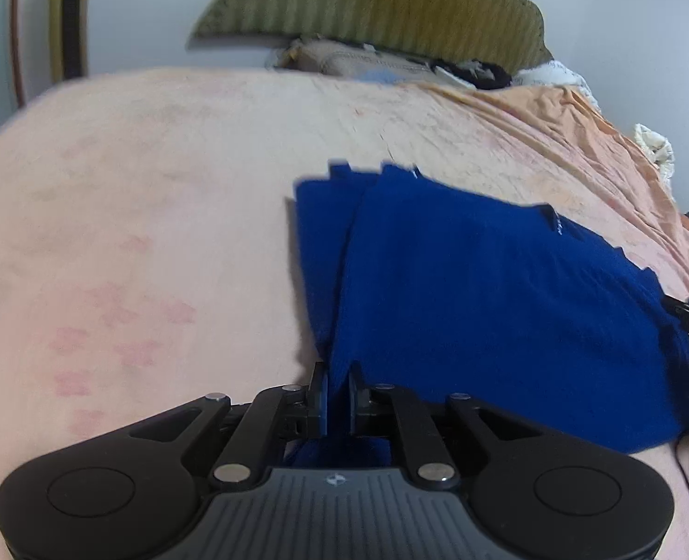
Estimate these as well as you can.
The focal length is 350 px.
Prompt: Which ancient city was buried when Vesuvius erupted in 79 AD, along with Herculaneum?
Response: Pompeii

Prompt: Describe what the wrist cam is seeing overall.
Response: A folded blue piece of fabric lies on a pale pinkish bed-like surface, with the black gripper in front at the bottom of the view. Behind it are a rumpled peach cloth, some other piled items and a striped greenish-tan object against a light wall.

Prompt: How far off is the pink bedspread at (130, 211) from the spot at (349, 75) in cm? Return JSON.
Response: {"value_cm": 80.2}

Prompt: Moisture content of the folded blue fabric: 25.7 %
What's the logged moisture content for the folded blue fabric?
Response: The folded blue fabric's moisture content is 25.7 %.

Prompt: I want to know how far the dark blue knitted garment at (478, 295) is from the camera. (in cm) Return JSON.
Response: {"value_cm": 21.5}

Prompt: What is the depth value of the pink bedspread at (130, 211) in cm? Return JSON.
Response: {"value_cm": 21.9}

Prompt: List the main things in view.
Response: A black gripper, a folded blue cloth, a pale pink bed-like surface, a rumpled peach cloth, a striped greenish-tan object and some piled items at the back.

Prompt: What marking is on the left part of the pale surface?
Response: It has a cluster of faint pinkish-red blotches.

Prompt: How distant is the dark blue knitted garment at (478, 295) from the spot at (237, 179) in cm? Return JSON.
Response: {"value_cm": 20.8}

